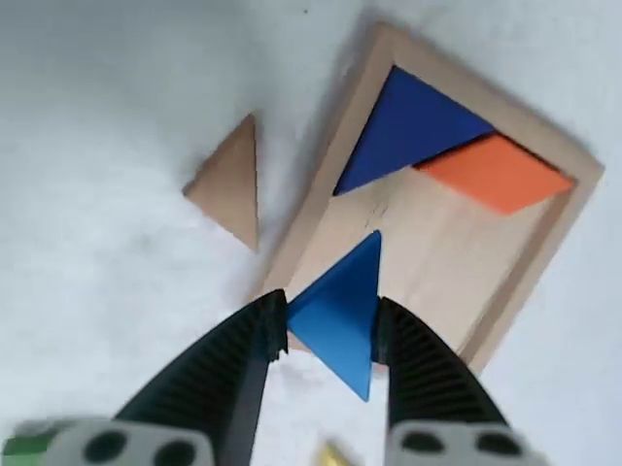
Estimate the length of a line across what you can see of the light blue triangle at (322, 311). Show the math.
True size ≈ 2.5 cm
Edges: (287, 309), (376, 316)
Apparent size = sqrt((376 - 287)^2 + (316 - 309)^2) = 89 px
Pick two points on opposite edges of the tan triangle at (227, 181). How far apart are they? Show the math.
True size ≈ 2.3 cm
Edges: (188, 182), (255, 181)
Apparent size = sqrt((255 - 188)^2 + (182 - 181)^2) = 67 px
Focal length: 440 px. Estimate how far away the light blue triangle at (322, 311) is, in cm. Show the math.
Distance from the camera = focal length * true size / apparent size = 440 * 2.5 / 89 = 12.4 cm
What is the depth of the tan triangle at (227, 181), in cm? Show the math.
Distance from the camera = focal length * true size / apparent size = 440 * 2.3 / 67 = 15.1 cm
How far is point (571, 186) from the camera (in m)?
0.205
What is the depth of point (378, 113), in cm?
16.0
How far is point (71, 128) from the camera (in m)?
0.134
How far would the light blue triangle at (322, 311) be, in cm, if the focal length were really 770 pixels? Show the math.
Distance from the camera = focal length * true size / apparent size = 770 * 2.5 / 89 = 21.6 cm
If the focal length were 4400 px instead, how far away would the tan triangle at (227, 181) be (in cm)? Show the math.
Distance from the camera = focal length * true size / apparent size = 4400 * 2.3 / 67 = 151.0 cm
